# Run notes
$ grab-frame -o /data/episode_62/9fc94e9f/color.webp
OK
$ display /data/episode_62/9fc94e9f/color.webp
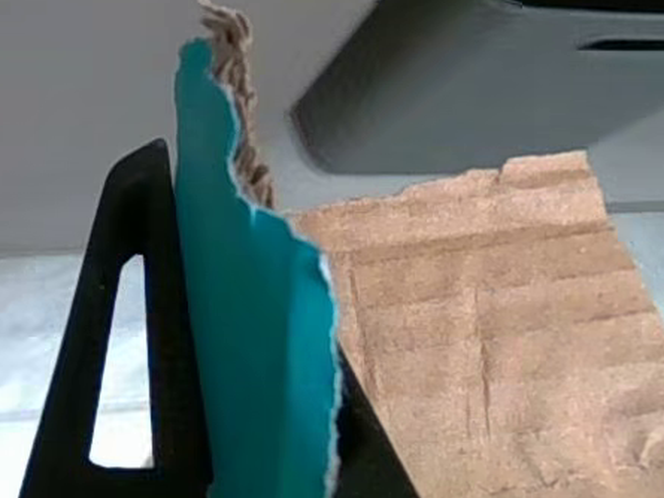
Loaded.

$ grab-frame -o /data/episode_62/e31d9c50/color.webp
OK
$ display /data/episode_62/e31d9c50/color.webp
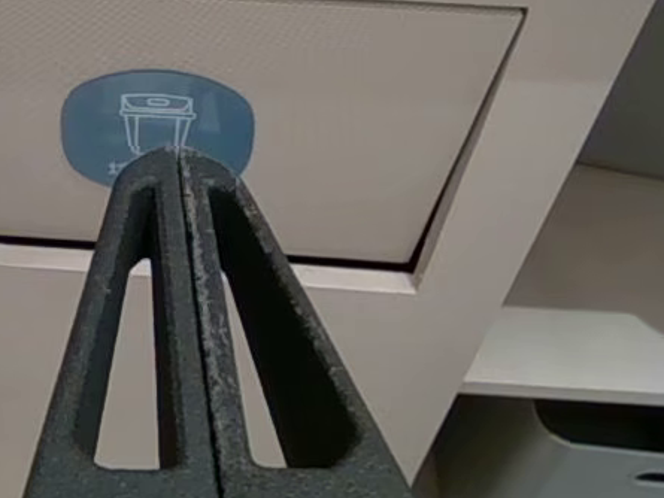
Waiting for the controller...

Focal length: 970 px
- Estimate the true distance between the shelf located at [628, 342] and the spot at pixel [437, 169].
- The 3D distance between the shelf located at [628, 342] and the spot at pixel [437, 169] comes to 28.4 centimeters.
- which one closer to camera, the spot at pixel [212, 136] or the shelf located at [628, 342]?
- Measured from the camera, the closer of the spot at pixel [212, 136] and the shelf located at [628, 342] is the spot at pixel [212, 136].
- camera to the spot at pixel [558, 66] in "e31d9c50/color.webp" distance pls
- Looking through the camera, the spot at pixel [558, 66] in "e31d9c50/color.webp" is about 47.0 centimeters away.
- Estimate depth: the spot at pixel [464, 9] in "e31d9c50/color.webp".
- By my estimate, the spot at pixel [464, 9] in "e31d9c50/color.webp" is 44.3 centimeters from the camera.
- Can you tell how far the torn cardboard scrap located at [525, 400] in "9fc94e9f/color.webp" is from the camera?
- The scene depth at the torn cardboard scrap located at [525, 400] in "9fc94e9f/color.webp" is 11.4 centimeters.
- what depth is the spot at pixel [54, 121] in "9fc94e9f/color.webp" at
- Seen from the camera, the spot at pixel [54, 121] in "9fc94e9f/color.webp" lies at a depth of 49.1 centimeters.
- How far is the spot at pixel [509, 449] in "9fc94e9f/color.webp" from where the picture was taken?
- The spot at pixel [509, 449] in "9fc94e9f/color.webp" lies at roughly 11.1 centimeters from the camera.
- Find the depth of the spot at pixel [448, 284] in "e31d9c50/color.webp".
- The spot at pixel [448, 284] in "e31d9c50/color.webp" sits 59.2 centimeters from the camera.
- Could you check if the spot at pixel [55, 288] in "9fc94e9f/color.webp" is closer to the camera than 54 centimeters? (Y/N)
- N
